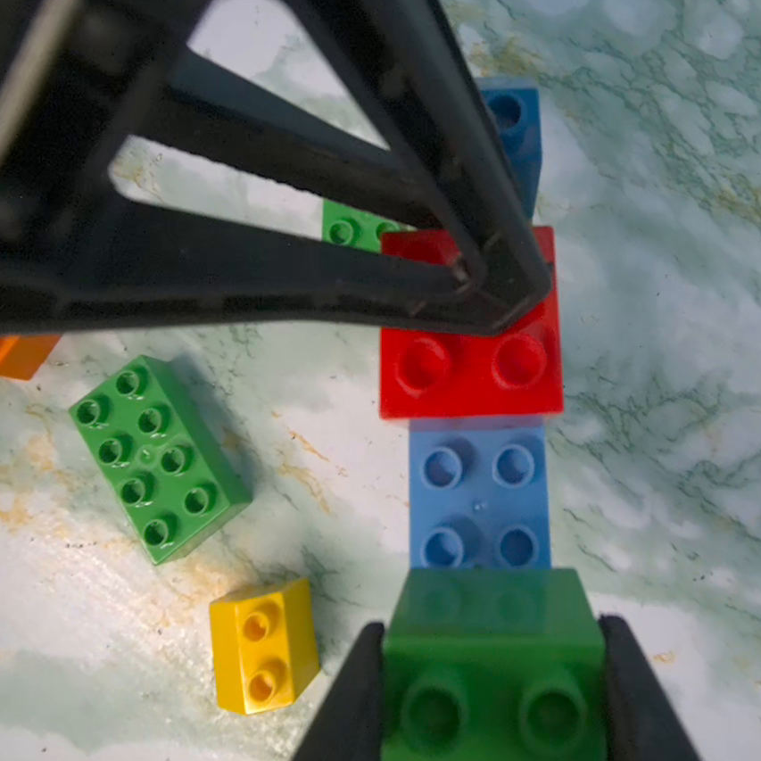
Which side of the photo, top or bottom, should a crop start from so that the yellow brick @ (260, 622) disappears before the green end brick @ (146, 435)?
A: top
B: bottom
B: bottom
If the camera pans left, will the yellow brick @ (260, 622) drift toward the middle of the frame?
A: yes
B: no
A: yes
